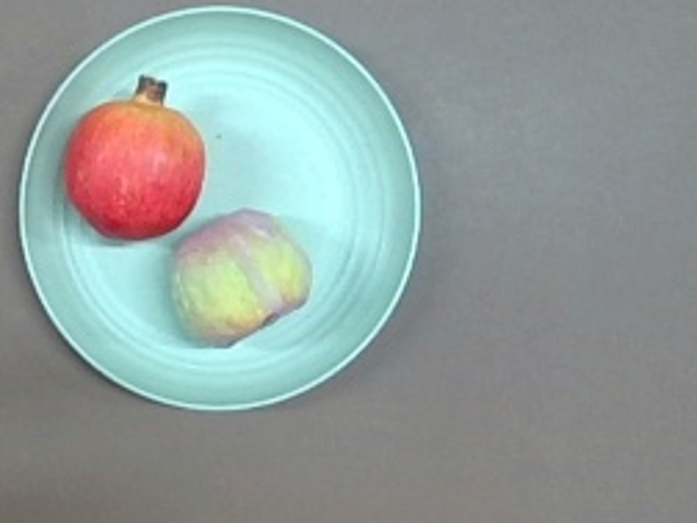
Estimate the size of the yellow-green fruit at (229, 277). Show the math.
Real size ≈ 7.2 cm
Edges: (177, 307), (295, 241)
Size in the image = sqrt((295 - 177)^2 + (307 - 241)^2) = 135 px
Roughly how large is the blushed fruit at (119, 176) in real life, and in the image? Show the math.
Real size ≈ 7.6 cm
Edges: (75, 207), (194, 127)
Size in the image = sqrt((194 - 75)^2 + (207 - 127)^2) = 143 px
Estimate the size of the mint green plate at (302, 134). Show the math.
Real size ≈ 22.7 cm
Edges: (219, 6), (219, 408)
Size in the image = 408 - 6 = 402 px
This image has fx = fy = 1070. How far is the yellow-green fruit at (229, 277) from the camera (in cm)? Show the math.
Depth = focal length * real size / size in the image = 1070 * 7.2 / 135 = 57.1 cm
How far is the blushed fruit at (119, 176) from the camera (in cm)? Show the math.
Depth = focal length * real size / size in the image = 1070 * 7.6 / 143 = 56.9 cm
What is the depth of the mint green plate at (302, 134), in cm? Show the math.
Depth = focal length * real size / size in the image = 1070 * 22.7 / 402 = 60.4 cm
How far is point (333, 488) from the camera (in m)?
0.645
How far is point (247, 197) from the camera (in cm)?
62.2
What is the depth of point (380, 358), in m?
0.635
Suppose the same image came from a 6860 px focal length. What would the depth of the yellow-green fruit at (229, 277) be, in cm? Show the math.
Depth = focal length * real size / size in the image = 6860 * 7.2 / 135 = 365.9 cm
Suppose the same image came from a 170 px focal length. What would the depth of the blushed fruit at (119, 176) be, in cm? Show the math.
Depth = focal length * real size / size in the image = 170 * 7.6 / 143 = 9.0 cm
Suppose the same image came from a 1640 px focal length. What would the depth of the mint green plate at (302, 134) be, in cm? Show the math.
Depth = focal length * real size / size in the image = 1640 * 22.7 / 402 = 92.6 cm
